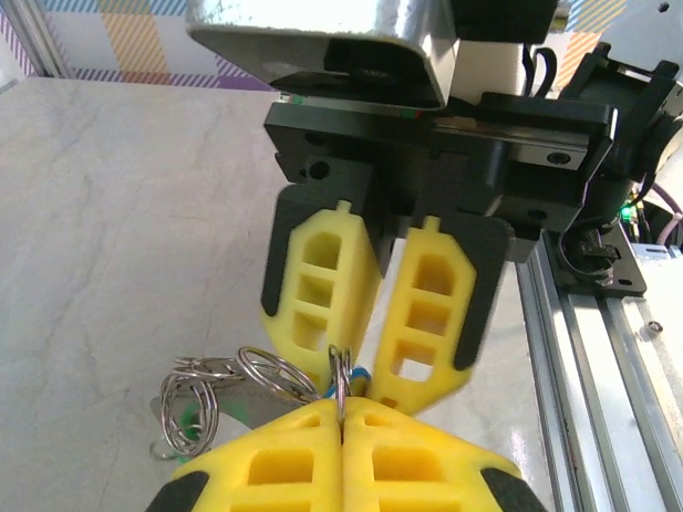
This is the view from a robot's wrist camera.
What depth does the camera see the surface at [356, 136] at (cm)? Number only.
12.1
Measure the surface at [449, 202] to the surface at [262, 158], straight line. In cm, please. Number only.
42.5
Compute the depth of the surface at [262, 158] in camera coordinates. In cm, please. Number only.
50.7
In this picture, how far from the camera is the surface at [10, 180] (cm)? Number only.
47.7
I want to know how far the surface at [51, 190] is from the surface at [10, 180]. In cm, please. Number only.
5.7
